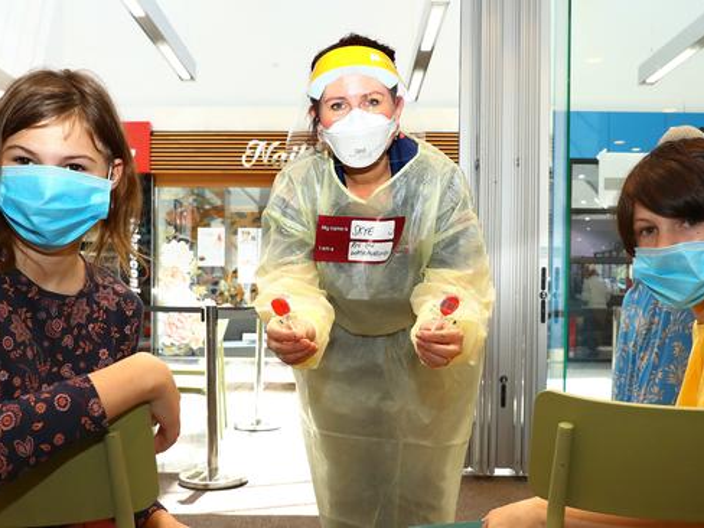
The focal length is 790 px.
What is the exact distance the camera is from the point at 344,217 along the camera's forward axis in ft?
5.89

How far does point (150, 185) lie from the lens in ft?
30.2

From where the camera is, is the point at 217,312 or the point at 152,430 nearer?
the point at 152,430

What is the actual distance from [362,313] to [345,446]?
33cm

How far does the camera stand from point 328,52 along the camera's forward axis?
73.3 inches

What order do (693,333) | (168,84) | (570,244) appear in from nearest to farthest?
1. (693,333)
2. (570,244)
3. (168,84)

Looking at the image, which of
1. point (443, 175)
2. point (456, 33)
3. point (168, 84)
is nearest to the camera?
point (443, 175)

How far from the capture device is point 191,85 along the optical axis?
27.8 ft

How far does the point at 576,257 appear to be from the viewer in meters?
3.00

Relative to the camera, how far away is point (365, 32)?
704cm

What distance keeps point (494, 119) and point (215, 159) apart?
5.26m

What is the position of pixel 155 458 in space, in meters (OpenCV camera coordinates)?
(-0.25, 0.25, 1.01)

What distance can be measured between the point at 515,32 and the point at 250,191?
5.48 m

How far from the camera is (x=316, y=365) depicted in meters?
1.76

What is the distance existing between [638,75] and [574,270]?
83cm

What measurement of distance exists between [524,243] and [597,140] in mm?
1327

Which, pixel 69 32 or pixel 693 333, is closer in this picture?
pixel 693 333

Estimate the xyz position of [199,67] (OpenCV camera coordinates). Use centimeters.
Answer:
(-152, -196, 791)

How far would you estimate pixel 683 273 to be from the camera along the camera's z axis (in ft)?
4.51

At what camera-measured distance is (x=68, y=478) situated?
932 mm

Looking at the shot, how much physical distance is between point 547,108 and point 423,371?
9.22 ft

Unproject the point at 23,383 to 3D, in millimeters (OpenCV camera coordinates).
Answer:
(-472, 171, 1139)

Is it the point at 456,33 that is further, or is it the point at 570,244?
the point at 456,33
